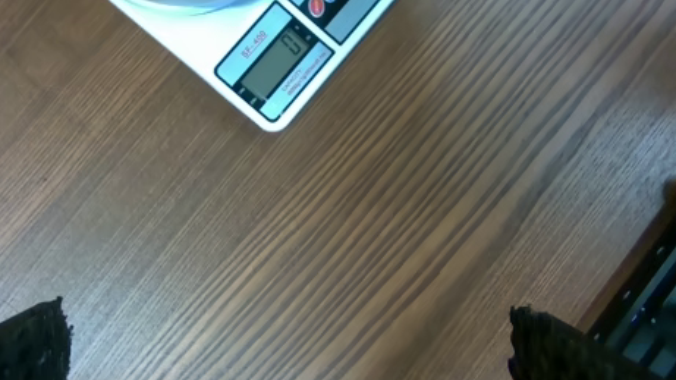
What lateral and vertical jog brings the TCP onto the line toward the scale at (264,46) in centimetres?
Roughly 2.5 centimetres to the left and 0.0 centimetres up.
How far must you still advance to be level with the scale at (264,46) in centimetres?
25.7 centimetres ahead.
